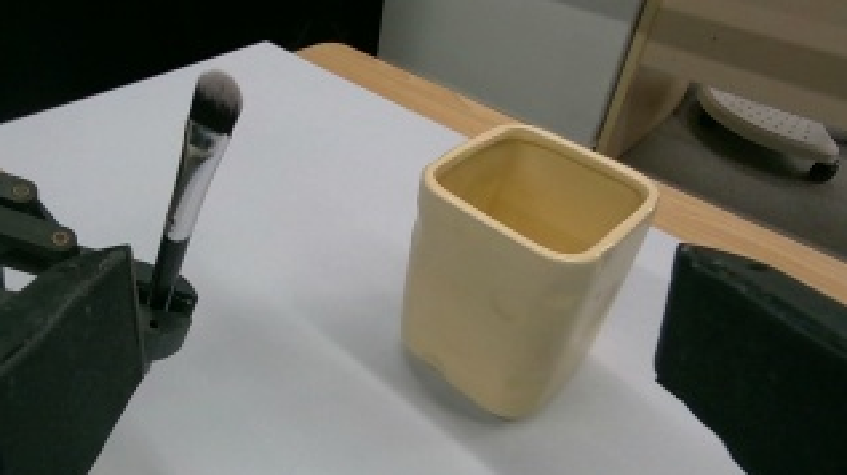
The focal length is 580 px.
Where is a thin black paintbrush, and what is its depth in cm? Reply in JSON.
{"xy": [217, 100], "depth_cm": 11.5}
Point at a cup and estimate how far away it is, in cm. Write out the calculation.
Pixel: (535, 209)
Edge pixels: (451, 382), (563, 140)
Size in the image = sqrt((563 - 451)^2 + (382 - 140)^2) = 267 px
Physical size ≈ 12.6 cm
Distance from the camera = focal length * physical size / size in the image = 580 * 12.6 / 267 = 27.4 cm
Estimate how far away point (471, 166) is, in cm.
27.5
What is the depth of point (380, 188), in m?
0.425
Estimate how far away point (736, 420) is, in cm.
7.8
